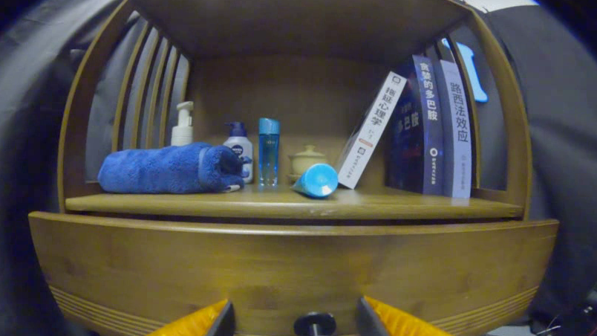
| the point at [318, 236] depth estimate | 13.8 cm |
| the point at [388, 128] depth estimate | 51.1 cm |
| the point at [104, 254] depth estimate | 13.1 cm |
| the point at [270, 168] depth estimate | 45.4 cm |
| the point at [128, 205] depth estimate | 17.0 cm |
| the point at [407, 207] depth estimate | 17.8 cm |
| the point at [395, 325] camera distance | 9.3 cm |
